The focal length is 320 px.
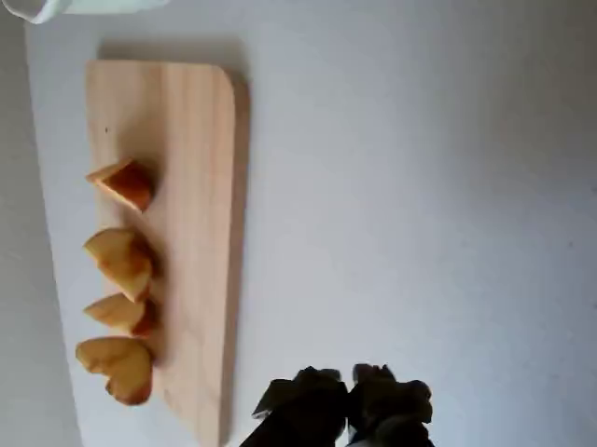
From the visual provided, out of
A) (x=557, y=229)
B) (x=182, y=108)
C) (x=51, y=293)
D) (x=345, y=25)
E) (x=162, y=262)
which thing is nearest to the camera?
(x=557, y=229)

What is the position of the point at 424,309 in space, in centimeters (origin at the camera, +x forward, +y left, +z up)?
(11.5, -5.4, -2.3)

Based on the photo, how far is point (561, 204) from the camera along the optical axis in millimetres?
84

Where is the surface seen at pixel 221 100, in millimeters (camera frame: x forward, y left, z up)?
(139, 22, 62)

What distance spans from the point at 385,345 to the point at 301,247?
2.05 inches

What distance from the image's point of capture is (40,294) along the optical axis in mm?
462

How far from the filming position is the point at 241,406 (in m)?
0.205

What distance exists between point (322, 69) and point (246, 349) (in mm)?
145

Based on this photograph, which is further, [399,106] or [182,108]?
[182,108]

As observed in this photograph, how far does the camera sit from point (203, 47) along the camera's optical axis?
150mm

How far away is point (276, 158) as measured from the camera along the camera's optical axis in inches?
5.49

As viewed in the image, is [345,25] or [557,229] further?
[345,25]

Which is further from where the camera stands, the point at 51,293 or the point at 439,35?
the point at 51,293

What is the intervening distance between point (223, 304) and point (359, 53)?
12.9 centimetres

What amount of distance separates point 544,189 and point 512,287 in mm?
29

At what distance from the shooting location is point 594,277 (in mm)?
83

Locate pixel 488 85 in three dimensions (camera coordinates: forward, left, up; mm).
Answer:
(88, -59, 43)

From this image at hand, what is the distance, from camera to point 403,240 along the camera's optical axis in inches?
4.46

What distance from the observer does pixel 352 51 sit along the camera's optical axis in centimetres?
10.9

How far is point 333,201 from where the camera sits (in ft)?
0.417

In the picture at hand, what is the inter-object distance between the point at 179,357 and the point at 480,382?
0.176m

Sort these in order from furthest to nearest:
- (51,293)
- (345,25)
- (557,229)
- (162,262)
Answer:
(51,293)
(162,262)
(345,25)
(557,229)

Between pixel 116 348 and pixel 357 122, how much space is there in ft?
0.745
